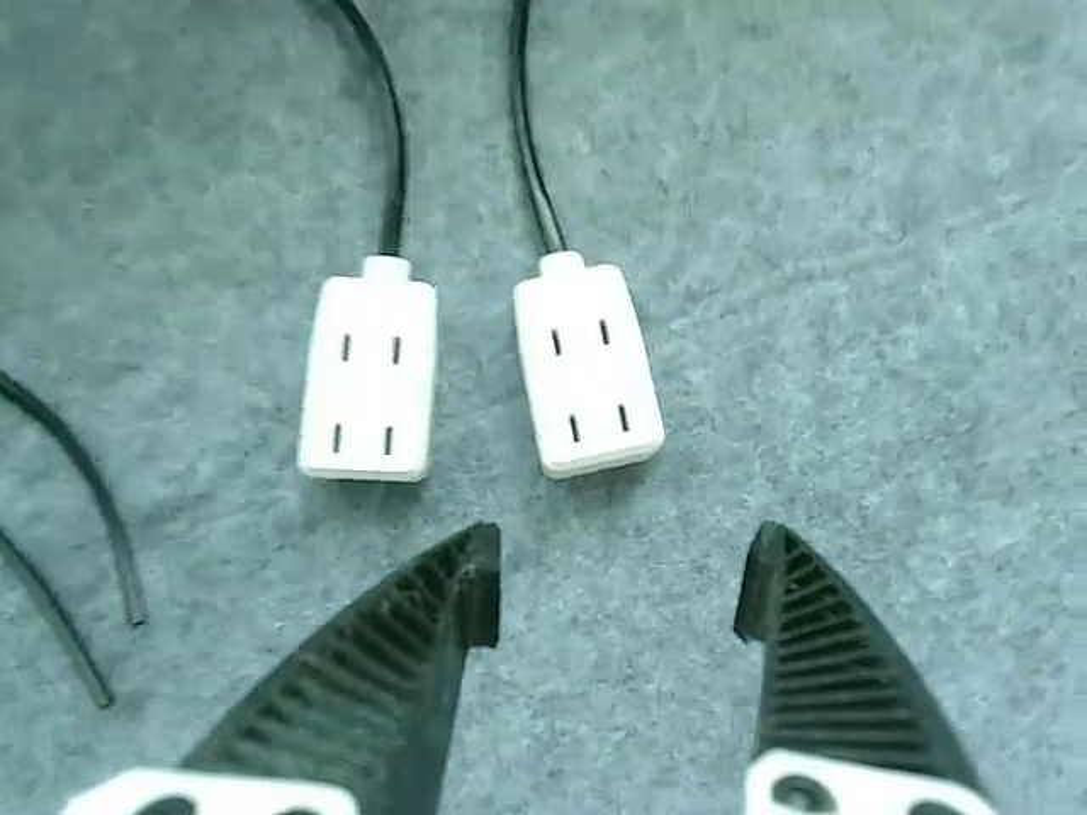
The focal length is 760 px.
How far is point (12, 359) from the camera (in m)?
0.206
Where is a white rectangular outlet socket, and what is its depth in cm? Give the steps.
Location: (367, 377)
Edge pixels: (359, 480), (384, 257)
Size in the image = sqrt((384 - 359)**2 + (480 - 257)**2) = 224 px
True size ~ 5.7 cm
Distance from the camera = focal length * true size / size in the image = 760 * 5.7 / 224 = 19.3 cm
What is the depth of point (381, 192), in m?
0.213
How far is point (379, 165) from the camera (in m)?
0.214
